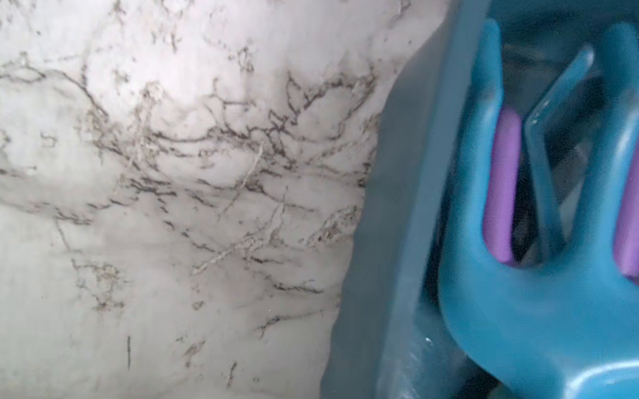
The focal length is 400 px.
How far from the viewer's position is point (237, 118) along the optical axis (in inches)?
5.18

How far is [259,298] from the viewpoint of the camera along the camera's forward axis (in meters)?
0.131

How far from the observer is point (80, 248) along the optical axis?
11.7cm

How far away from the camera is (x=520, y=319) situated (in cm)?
11.3

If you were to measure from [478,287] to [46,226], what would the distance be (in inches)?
5.06

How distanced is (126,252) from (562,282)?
125 millimetres

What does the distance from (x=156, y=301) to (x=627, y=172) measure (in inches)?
5.40

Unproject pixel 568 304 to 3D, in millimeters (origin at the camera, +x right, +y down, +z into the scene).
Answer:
(63, 26, 114)

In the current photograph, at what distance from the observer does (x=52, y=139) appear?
11.6 cm

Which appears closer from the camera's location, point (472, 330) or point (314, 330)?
point (472, 330)

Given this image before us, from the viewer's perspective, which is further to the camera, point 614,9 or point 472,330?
point 614,9

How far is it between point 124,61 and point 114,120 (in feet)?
0.056

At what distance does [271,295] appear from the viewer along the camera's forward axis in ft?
0.435

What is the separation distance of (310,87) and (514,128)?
63 mm

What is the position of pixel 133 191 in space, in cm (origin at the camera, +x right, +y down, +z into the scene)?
(-5.9, -0.2, 12.2)

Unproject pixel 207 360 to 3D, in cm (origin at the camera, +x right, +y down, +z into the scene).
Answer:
(-3.7, 5.1, 12.6)

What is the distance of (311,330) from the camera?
0.136 m

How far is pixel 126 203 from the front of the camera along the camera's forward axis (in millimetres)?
121

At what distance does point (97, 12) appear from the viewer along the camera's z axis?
12.1 centimetres

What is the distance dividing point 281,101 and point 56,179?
7.5 cm
